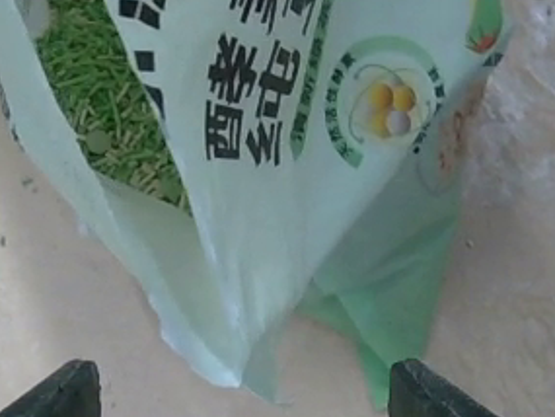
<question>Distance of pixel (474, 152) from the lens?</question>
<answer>Approximately 33.2 centimeters.</answer>
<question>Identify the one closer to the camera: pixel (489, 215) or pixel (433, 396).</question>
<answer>Pretty sure it's pixel (433, 396).</answer>
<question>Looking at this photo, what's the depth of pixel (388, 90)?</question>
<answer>Depth: 22.5 centimeters.</answer>
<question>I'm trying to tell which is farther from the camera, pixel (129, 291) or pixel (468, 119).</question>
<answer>The farther one is pixel (129, 291).</answer>
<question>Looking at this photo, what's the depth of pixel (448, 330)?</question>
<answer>That's 31.0 centimeters.</answer>
